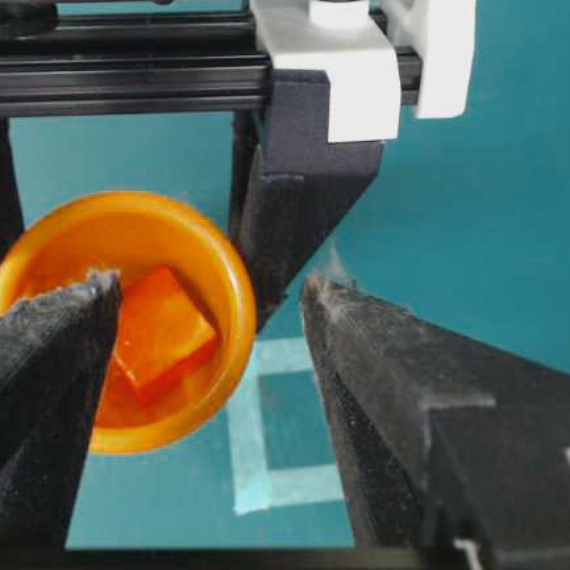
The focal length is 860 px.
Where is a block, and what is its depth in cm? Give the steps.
Location: (162, 331)
Endpoints: (116, 363), (194, 305)
Size in pixels = sqrt((194 - 116)**2 + (363 - 305)**2) = 97 px
True size ~ 2.0 cm
Distance = focal length * true size / size in pixels = 860 * 2.0 / 97 = 17.7 cm
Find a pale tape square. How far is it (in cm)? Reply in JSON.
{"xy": [290, 424], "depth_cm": 28.4}
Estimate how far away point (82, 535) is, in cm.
26.9
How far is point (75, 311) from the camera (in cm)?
13.1
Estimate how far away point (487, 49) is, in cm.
32.8
